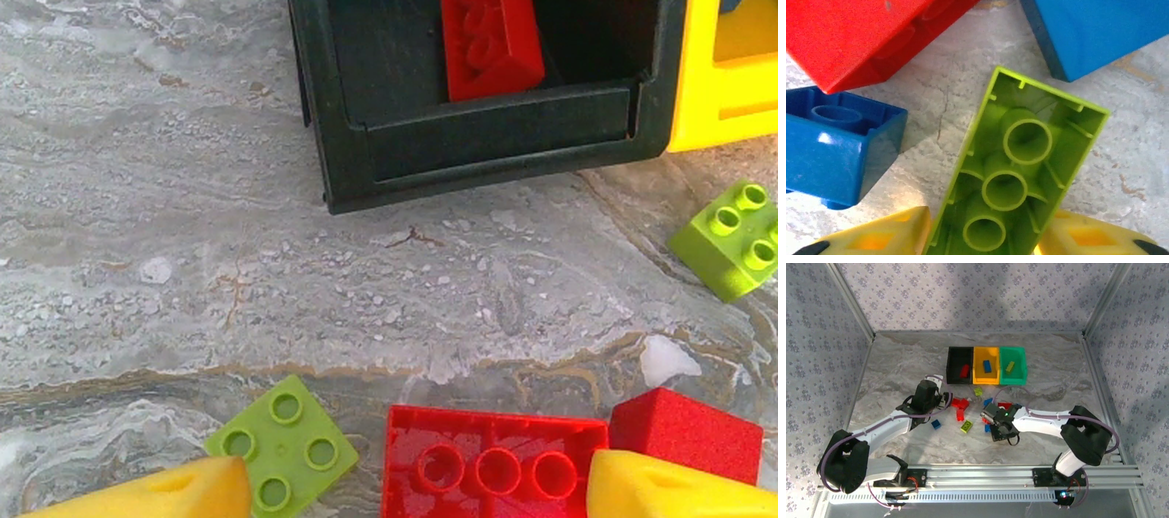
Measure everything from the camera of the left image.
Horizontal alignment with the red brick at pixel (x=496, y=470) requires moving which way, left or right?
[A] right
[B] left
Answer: [A] right
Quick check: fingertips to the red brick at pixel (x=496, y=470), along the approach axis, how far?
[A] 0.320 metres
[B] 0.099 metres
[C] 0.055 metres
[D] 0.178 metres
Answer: [C] 0.055 metres
